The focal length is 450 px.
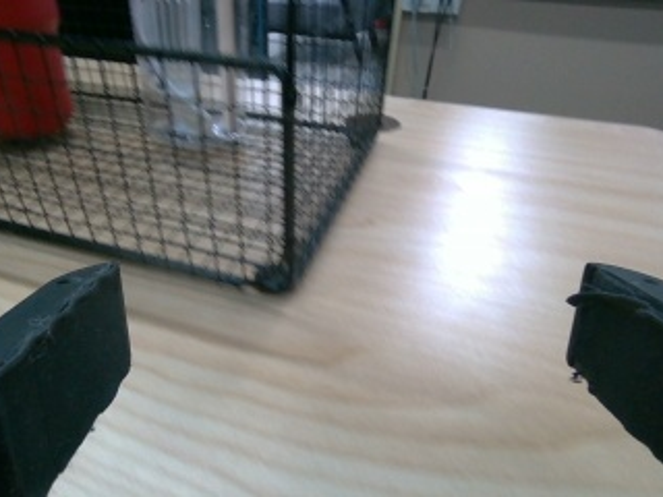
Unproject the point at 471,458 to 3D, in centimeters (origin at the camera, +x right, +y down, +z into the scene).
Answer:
(4.5, 6.8, 14.7)

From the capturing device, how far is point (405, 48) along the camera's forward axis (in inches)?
57.73

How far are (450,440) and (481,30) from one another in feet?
4.923

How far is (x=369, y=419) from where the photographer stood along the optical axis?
0.514 ft

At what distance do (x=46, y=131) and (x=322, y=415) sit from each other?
292mm

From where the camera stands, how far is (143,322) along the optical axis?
0.611 feet

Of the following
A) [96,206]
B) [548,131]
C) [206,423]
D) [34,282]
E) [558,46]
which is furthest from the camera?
[558,46]

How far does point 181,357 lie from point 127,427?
0.033 meters

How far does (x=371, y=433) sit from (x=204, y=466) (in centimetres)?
5.5

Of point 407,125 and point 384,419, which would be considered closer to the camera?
point 384,419

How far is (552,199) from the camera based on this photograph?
0.294 meters

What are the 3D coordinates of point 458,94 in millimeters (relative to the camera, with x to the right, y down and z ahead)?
(419, -511, 1507)

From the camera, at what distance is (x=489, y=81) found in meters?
1.466

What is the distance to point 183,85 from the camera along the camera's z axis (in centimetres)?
28.2

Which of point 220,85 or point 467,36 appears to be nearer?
point 220,85

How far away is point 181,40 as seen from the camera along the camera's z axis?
0.267m

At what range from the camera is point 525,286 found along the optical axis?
0.724ft

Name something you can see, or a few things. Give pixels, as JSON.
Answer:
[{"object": "basket", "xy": [185, 187]}, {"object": "red cup", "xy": [1, 63]}]
